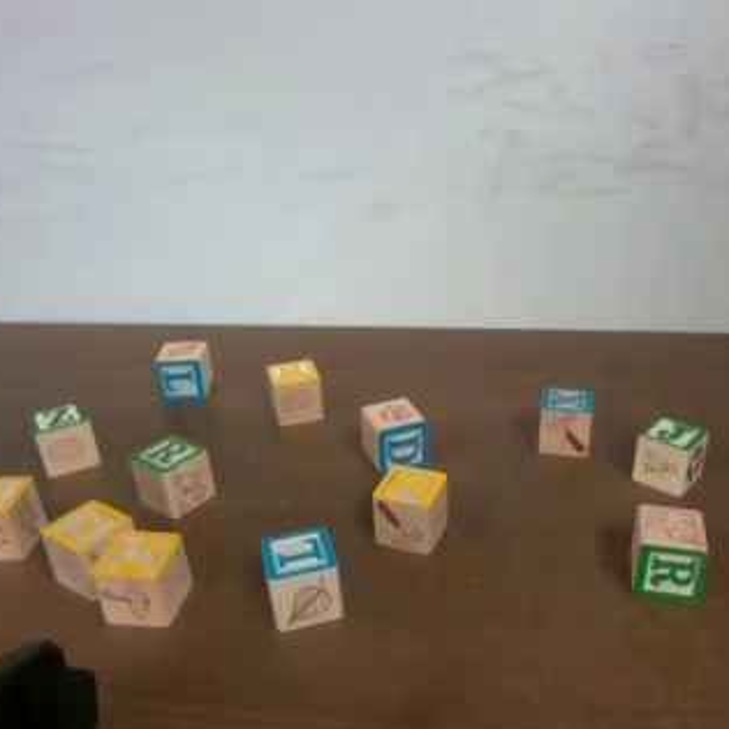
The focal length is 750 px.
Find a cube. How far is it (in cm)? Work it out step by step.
Pixel: (299, 558)
Opposite edges: (294, 534), (311, 622)
Span in the image = √((311 - 294)² + (622 - 534)²) = 90 px
Physical span ≈ 4.0 cm
Distance = focal length · physical span / span in the image = 750 · 4.0 / 90 = 33.3 cm
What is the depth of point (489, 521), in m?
0.400
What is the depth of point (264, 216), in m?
0.597
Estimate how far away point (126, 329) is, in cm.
63.6
